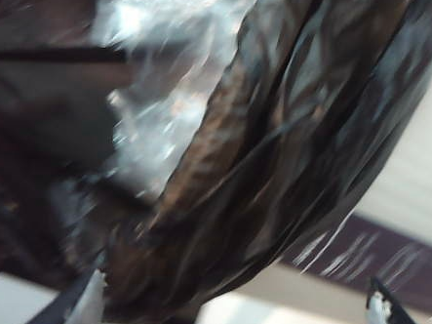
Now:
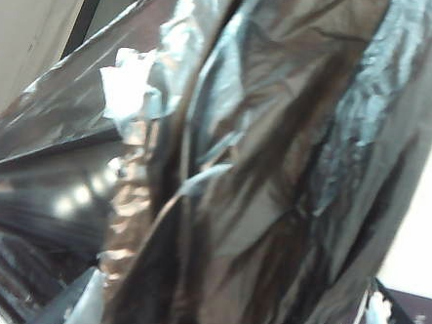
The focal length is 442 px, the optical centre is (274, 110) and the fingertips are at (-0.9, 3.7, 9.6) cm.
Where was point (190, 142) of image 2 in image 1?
[284, 97]
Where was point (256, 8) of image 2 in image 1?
[330, 12]
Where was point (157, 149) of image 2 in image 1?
[256, 98]
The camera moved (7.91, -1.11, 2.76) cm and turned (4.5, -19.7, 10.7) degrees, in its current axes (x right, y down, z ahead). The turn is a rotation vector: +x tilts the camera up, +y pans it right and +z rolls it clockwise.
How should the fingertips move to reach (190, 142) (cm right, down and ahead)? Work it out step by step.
Same point in image 1: (284, 97)
Lens distortion: small
Without the rotation = (284, 97) rotated by (-4.5, 19.7, -10.7) degrees = (443, 115)
Shift in x = 443 − 190 = 253 px
Pixels from centre = 443 − 274 = 169 px
Depth = (focal length × move right − pixels from centre × move ahead) ÷ shift = (442 × 7.91 − 169 × 2.76) ÷ 253 = (3496.22 − 466.44) ÷ 253 = 3029.78 ÷ 253 = 12.0 cm
Right of the camera = (x − centre x) × depth ÷ focal length = (190 − 274) × 12.0 ÷ 442 = -2.3 cm
Down from the camera = (y − centre y) × depth ÷ focal length = (142 − 110) × 12.0 ÷ 442 = 0.9 cm
Offset = (right, down, depth) − fingertips = (-2.3, 0.9, 12.0) − (-0.9, 3.7, 9.6) = (-1.4, -2.8, 2.4) cm
Between the fingers? no
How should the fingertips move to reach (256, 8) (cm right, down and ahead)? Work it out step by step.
Same point in image 1: (330, 12)
Lens distortion: small
Without the rotation = (330, 12) rotated by (-4.5, 19.7, -10.7) degrees = (476, 15)
Shift in x = 476 − 256 = 220 px
Pixels from centre = 476 − 274 = 202 px
Depth = (focal length × move right − pixels from centre × move ahead) ÷ shift = (442 × 7.91 − 202 × 2.76) ÷ 220 = (3496.22 − 557.52) ÷ 220 = 2938.7 ÷ 220 = 13.4 cm
Right of the camera = (x − centre x) × depth ÷ focal length = (256 − 274) × 13.4 ÷ 442 = -0.5 cm
Down from the camera = (y − centre y) × depth ÷ focal length = (8 − 110) × 13.4 ÷ 442 = -3.1 cm
Offset = (right, down, depth) − fingertips = (-0.5, -3.1, 13.4) − (-0.9, 3.7, 9.6) = (0.4, -6.8, 3.8) cm
Between the fingers? no
